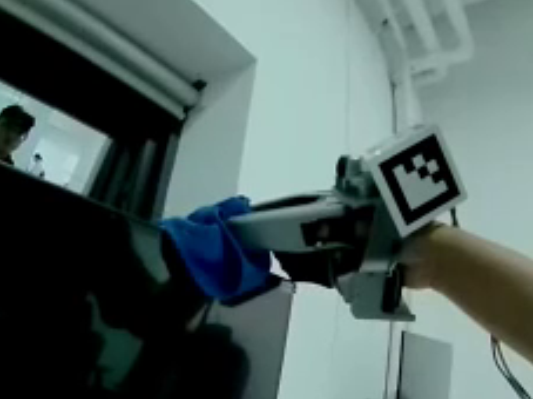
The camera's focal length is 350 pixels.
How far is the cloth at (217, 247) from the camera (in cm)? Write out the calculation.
Real size ≈ 8.1 cm
Edge pixels: (203, 207), (237, 300)
Apparent size = sqrt((237 - 203)^2 + (300 - 207)^2) = 99 px
Depth = focal length * real size / apparent size = 350 * 8.1 / 99 = 28.6 cm
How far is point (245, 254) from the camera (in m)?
0.285
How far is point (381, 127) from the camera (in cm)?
150.0
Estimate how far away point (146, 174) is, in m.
0.857
